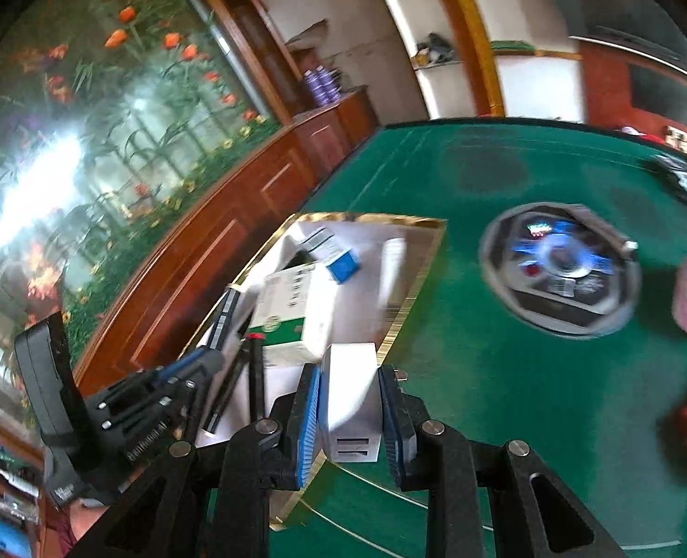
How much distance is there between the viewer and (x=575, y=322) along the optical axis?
187 millimetres

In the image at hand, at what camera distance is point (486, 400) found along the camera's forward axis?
0.185 metres

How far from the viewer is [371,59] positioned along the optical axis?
1301 mm

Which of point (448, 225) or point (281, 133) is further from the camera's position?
point (281, 133)

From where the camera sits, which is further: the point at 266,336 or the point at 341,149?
the point at 341,149

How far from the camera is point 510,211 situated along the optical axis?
0.304 metres

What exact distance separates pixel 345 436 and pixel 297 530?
159 mm

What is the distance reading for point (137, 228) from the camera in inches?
31.92

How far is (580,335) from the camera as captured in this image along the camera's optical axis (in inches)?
7.00

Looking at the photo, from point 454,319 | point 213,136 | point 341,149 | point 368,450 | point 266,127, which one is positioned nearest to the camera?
point 368,450

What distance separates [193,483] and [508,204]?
0.390 metres

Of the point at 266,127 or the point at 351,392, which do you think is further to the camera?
the point at 266,127

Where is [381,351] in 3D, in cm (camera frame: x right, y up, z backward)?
(2.8, -5.3, -20.6)

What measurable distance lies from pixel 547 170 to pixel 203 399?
50.7cm

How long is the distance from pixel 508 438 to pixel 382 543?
0.120 metres

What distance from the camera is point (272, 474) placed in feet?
0.205

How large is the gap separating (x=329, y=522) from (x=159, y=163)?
1.165 metres

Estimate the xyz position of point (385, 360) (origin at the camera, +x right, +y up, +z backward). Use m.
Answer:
(0.032, -0.060, -0.206)

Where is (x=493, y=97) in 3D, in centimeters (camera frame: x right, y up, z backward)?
(74.9, 93.3, -108.7)

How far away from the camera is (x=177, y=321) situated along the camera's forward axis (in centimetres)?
91.6

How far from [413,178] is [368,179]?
87mm

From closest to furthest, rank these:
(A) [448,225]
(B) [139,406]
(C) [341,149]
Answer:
(B) [139,406] → (A) [448,225] → (C) [341,149]

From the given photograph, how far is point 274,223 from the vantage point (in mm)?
1265
